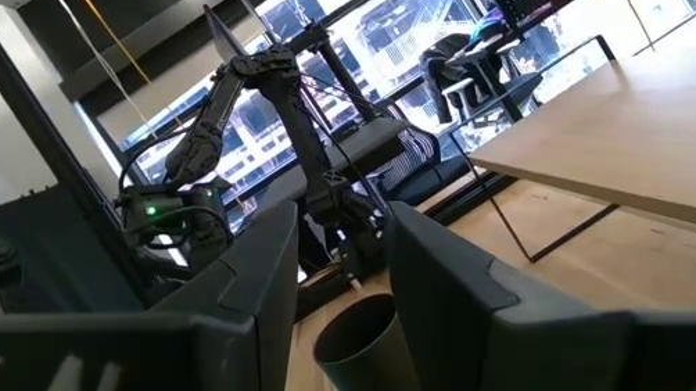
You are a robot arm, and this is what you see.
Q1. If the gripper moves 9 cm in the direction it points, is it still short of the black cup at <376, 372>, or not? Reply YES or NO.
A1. YES

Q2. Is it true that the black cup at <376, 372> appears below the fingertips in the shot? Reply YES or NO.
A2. YES

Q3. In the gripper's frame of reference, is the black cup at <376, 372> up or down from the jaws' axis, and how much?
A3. down: 19.9 cm

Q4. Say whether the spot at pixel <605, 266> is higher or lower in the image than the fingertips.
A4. lower

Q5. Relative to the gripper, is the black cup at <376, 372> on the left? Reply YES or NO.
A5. NO

